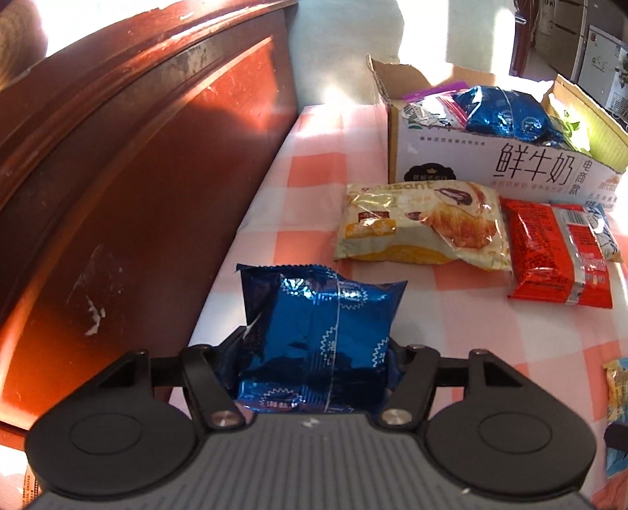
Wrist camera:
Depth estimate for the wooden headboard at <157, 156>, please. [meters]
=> 0.130 m
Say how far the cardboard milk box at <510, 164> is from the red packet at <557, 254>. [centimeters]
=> 8.2 cm
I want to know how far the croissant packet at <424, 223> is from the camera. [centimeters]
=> 16.8 cm
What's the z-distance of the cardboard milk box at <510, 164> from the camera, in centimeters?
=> 18.1 cm
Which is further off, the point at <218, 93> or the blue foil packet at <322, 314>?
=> The point at <218, 93>
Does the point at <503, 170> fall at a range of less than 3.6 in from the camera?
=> No
